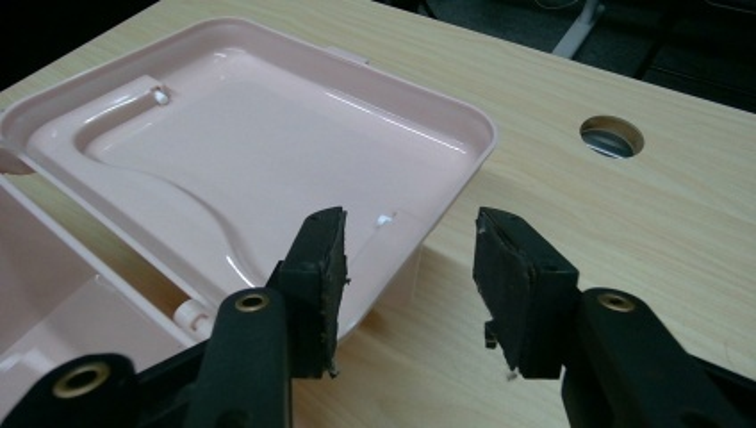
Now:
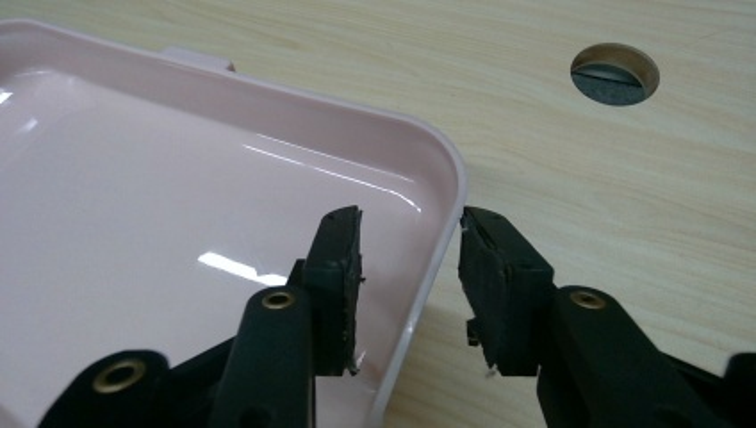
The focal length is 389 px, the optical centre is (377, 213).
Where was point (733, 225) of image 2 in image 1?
[680, 247]
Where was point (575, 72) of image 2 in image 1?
[584, 133]
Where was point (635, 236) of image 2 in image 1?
[608, 241]
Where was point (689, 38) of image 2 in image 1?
[669, 123]
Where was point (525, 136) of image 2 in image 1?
[539, 164]
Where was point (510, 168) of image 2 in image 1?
[525, 182]
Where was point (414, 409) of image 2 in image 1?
[427, 322]
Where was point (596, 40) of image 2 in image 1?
[602, 112]
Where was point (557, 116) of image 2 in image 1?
[564, 156]
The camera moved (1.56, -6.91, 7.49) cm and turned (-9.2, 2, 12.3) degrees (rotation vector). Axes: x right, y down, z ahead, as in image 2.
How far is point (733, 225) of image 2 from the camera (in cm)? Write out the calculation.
In image 1: (680, 247)
Lens distortion: small
Corrected for the turn = (680, 247) rotated by (9.2, -2, -12.3) degrees = (656, 122)
Parallax in y = 122 - 225 = -103 px
Pixels from centre = 122 - 213 = -91 px
Depth = (focal length * move down - pixels from centre * move ahead) / parallax = (389 * (-6.91) - (-91) * 7.49) / (-103) = (-2687.99 - (-681.59)) / (-103) = -2006.4 / (-103) = 19.5 cm
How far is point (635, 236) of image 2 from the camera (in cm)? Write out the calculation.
In image 1: (608, 241)
Lens distortion: small
Corrected for the turn = (608, 241) rotated by (9.2, -2, -12.3) degrees = (587, 131)
Parallax in y = 131 - 236 = -105 px
Pixels from centre = 131 - 213 = -82 px
Depth = (focal length * move down - pixels from centre * move ahead) / parallax = (389 * (-6.91) - (-82) * 7.49) / (-105) = (-2687.99 - (-614.18)) / (-105) = -2073.81 / (-105) = 19.8 cm
